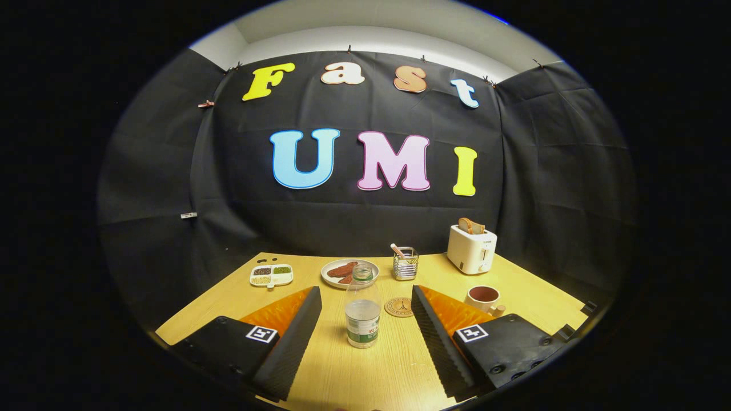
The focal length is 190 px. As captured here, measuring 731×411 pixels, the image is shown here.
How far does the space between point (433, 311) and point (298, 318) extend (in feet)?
0.275

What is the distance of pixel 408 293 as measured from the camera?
19.57 inches

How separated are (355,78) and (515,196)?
1304 millimetres

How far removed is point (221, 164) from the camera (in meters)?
0.663

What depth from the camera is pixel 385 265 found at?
71.9cm

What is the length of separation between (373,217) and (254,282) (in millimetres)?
567

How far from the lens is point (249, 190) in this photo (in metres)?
0.713

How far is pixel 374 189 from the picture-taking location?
0.819m

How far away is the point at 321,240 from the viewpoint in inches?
31.60

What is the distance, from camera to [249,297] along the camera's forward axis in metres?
0.396

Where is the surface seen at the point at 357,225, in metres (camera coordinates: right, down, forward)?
(-0.056, 0.061, 0.820)

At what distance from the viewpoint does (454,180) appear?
92.7 cm

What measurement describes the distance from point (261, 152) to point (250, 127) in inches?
7.30

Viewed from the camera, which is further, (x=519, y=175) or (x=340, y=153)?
(x=519, y=175)

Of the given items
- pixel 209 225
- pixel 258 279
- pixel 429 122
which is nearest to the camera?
pixel 258 279

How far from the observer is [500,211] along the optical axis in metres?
1.066

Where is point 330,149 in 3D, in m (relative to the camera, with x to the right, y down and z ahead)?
(-0.173, -0.322, 0.766)

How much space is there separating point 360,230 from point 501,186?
990 mm

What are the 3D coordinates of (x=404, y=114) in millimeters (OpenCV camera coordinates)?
(174, -588, 834)

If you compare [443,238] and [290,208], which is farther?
[443,238]

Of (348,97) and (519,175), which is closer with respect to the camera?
(348,97)

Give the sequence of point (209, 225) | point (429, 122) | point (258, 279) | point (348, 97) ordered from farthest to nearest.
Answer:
1. point (429, 122)
2. point (348, 97)
3. point (209, 225)
4. point (258, 279)

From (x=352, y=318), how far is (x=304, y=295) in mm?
167
